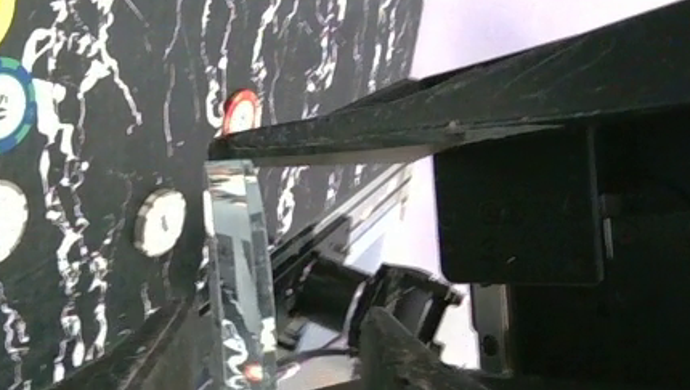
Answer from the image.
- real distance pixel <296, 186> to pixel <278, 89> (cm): 10.7
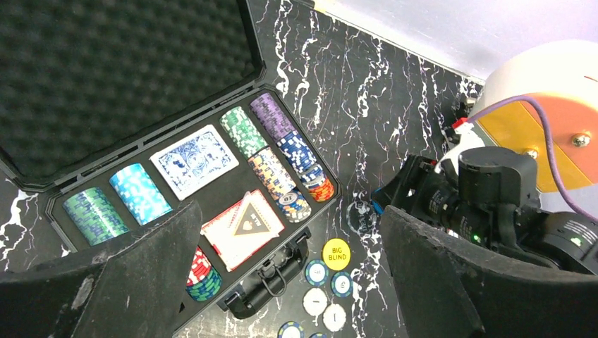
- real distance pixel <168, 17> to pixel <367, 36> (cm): 43.2
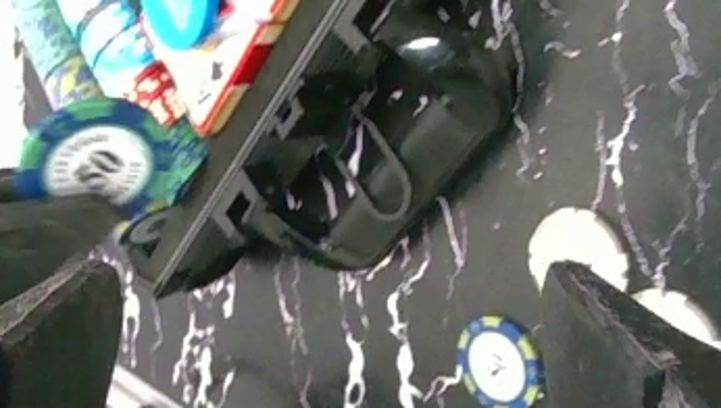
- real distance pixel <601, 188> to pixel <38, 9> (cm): 31.5
